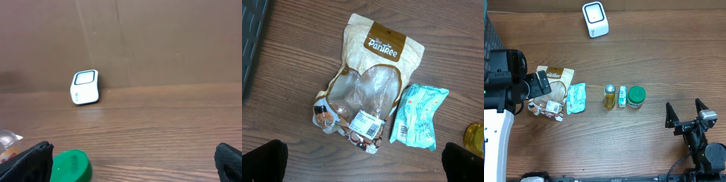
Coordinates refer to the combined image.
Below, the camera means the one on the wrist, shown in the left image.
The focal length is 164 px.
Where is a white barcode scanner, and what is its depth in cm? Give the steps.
Pixel: (84, 87)
Opposite edges: (70, 88), (98, 86)
Size in pixels = √((98 − 70)² + (88 − 86)²) = 28 px
Actual size ≈ 9.4 cm
Depth = focal length × actual size ÷ size in pixels = 164 × 9.4 ÷ 28 = 55.1 cm
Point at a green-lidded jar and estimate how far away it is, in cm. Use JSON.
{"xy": [70, 166], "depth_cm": 22.3}
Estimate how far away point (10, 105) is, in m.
0.652
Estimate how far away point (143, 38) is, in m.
0.564
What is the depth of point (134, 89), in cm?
62.4
